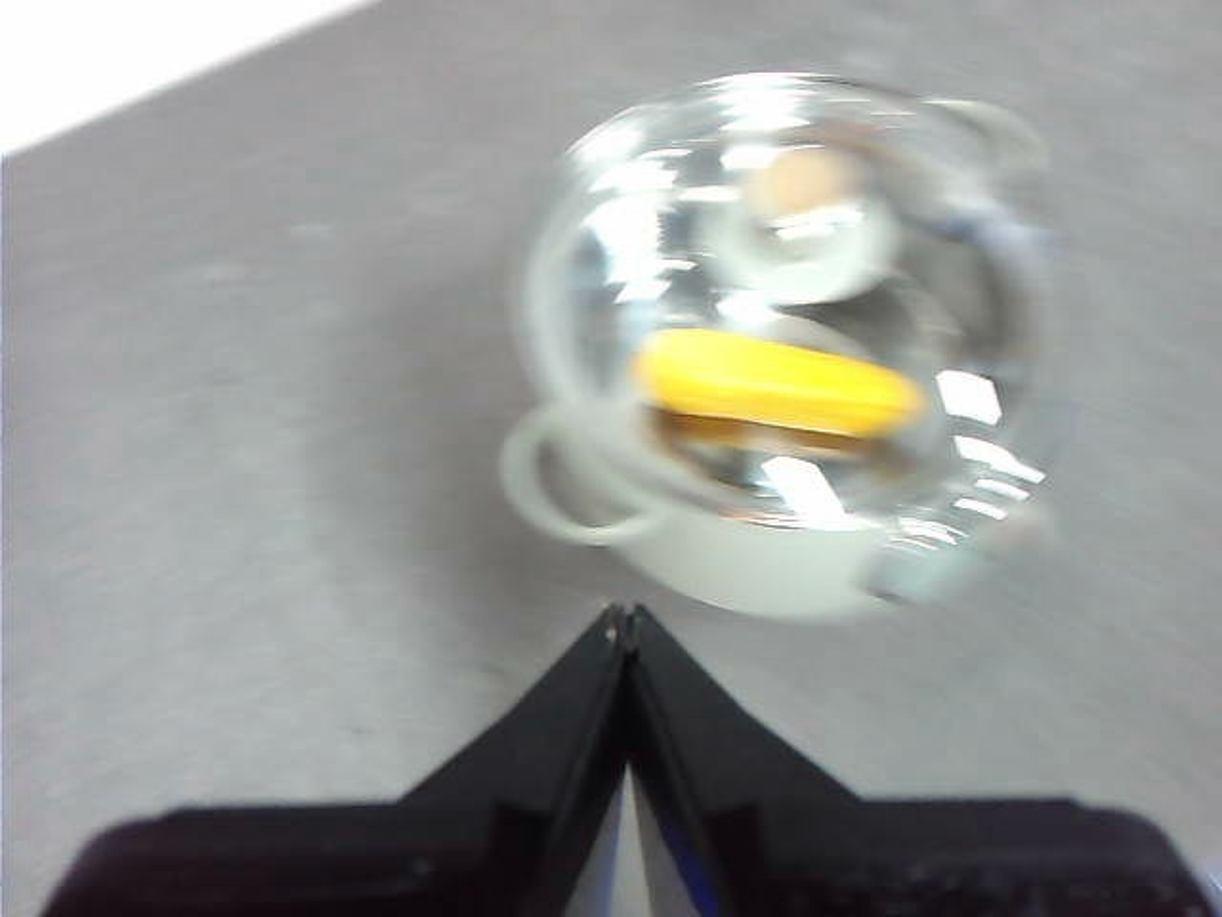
**I want to know how far the yellow corn is from the camera. Tell me briefly.**
About 418 millimeters.

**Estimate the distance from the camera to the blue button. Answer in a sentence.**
I can't spot any blue button.

**Do you see a pot anywhere?**
Yes

